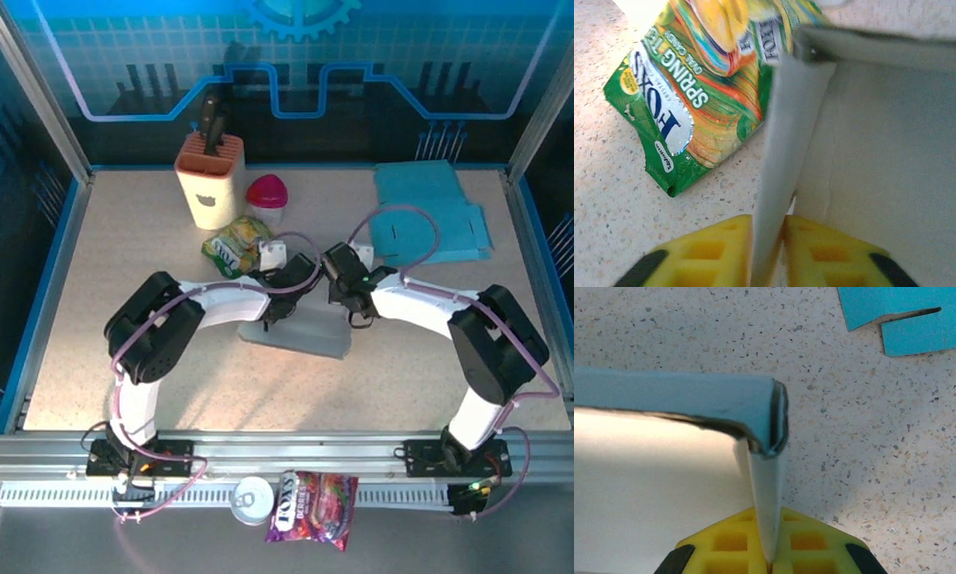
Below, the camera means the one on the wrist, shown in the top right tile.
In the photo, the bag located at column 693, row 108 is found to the left of the gripper.
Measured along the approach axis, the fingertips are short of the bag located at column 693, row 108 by 6.8 cm.
